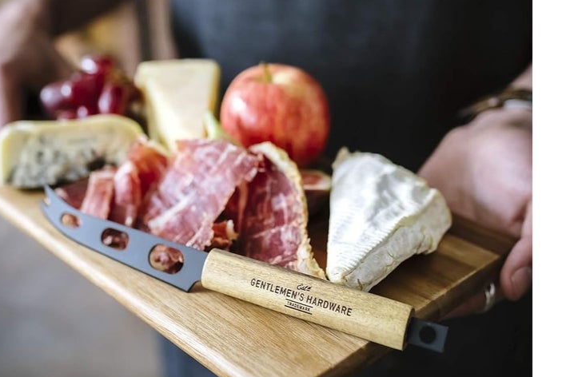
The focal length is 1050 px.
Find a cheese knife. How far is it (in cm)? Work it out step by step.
Location: (248, 279)
Edges: (45, 213), (443, 343)
Size in pixels = sqrt((443 - 45)**2 + (343 - 213)**2) = 419 px
Real size ~ 23.1 cm
Distance = focal length * real size / size in pixels = 1050 * 23.1 / 419 = 57.9 cm
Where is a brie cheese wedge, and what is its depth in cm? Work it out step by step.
Location: (378, 219)
Edges: (350, 287), (400, 166)
Size in pixels = sqrt((400 - 350)**2 + (287 - 166)**2) = 131 px
Real size ~ 7.7 cm
Distance = focal length * real size / size in pixels = 1050 * 7.7 / 131 = 61.7 cm
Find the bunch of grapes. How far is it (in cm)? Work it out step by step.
Location: (91, 91)
Edges: (40, 98), (135, 86)
Size in pixels = sqrt((135 - 40)**2 + (98 - 86)**2) = 96 px
Real size ~ 7.2 cm
Distance = focal length * real size / size in pixels = 1050 * 7.2 / 96 = 78.8 cm
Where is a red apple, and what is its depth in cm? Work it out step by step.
Location: (278, 110)
Edges: (226, 89), (328, 132)
Size in pixels = sqrt((328 - 226)**2 + (132 - 89)**2) = 111 px
Real size ~ 7.4 cm
Distance = focal length * real size / size in pixels = 1050 * 7.4 / 111 = 70.0 cm
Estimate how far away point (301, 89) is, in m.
0.71
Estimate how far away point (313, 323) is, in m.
0.57
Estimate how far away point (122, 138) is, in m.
0.75
